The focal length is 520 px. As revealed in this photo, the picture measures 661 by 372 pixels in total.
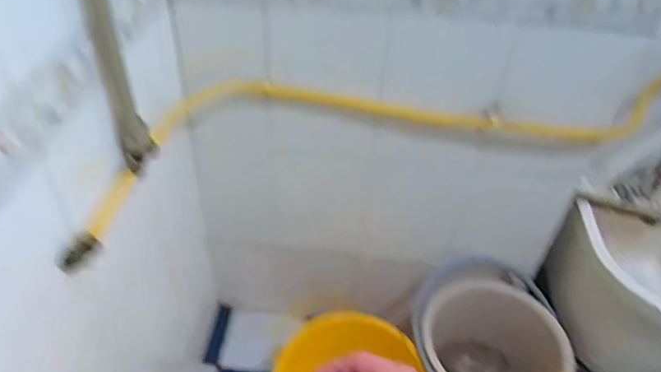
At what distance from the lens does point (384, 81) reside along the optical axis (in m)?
0.903

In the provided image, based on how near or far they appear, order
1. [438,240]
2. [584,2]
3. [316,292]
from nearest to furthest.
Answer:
[584,2]
[438,240]
[316,292]

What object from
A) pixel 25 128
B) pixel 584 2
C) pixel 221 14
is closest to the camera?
pixel 25 128

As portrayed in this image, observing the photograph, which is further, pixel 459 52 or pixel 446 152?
pixel 446 152

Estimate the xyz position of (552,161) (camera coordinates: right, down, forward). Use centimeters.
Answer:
(43.8, -4.9, 105.2)

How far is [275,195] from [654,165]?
82.9 centimetres

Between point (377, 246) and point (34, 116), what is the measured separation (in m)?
0.872

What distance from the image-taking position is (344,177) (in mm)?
1172

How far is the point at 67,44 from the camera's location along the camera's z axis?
565 millimetres

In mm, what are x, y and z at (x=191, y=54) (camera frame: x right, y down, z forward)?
(-243, -229, 900)

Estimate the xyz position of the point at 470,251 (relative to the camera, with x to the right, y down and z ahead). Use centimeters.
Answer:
(31.9, 14.9, 121.5)

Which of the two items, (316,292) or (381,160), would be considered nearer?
(381,160)

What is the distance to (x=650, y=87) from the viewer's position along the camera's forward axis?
1.024 metres

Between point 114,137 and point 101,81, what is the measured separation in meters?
0.090

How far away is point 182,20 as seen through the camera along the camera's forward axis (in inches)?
33.95

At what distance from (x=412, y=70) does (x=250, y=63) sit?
0.281 m

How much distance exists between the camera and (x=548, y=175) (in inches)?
42.35

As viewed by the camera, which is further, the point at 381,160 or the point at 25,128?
the point at 381,160

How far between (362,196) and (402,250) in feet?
0.572

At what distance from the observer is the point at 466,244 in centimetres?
120.8

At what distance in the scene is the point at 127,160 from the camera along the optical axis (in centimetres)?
73.7

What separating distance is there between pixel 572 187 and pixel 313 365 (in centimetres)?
64.5

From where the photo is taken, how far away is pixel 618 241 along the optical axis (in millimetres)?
1377
